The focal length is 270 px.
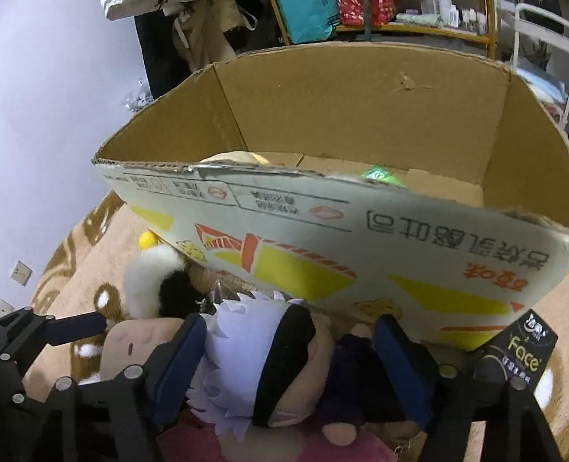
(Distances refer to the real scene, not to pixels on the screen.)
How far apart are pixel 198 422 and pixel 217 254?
98mm

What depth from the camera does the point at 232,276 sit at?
0.598 feet

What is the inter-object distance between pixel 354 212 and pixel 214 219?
0.07m

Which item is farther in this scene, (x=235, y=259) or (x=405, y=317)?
(x=235, y=259)

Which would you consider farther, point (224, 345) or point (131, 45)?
point (131, 45)

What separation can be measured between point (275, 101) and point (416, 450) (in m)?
0.27

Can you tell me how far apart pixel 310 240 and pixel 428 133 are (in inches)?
5.83

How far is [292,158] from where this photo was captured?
253 mm

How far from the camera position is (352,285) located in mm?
109

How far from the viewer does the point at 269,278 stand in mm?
149

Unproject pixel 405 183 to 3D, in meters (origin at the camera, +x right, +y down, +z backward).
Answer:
(0.098, -0.040, -0.199)

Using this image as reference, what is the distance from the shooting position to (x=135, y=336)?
135mm

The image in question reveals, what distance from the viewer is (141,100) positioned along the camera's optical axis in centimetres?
87.7

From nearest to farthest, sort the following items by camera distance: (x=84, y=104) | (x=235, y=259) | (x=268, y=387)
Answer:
(x=268, y=387) < (x=235, y=259) < (x=84, y=104)

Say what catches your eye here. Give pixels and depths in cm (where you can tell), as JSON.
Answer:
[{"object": "box", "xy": [335, 237], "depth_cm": 8.5}, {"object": "green packet", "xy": [379, 175]}, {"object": "yellow plush", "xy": [236, 158]}]

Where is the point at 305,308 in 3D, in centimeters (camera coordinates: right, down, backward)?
(1.0, 3.9, -12.9)

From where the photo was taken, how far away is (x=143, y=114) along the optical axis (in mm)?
165

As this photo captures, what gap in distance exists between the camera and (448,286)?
0.08 metres
